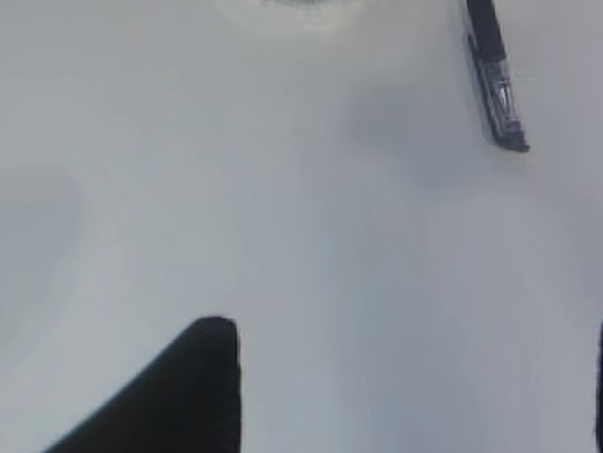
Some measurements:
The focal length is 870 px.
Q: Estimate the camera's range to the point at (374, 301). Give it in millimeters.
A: 326 millimeters
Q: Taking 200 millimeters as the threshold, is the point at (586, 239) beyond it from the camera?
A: yep
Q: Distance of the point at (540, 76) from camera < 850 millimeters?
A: yep
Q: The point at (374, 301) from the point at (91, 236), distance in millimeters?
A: 105 millimeters
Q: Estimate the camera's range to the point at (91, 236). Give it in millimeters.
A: 326 millimeters
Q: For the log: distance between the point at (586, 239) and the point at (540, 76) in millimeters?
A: 68 millimeters
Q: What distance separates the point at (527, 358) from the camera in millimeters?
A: 325 millimeters
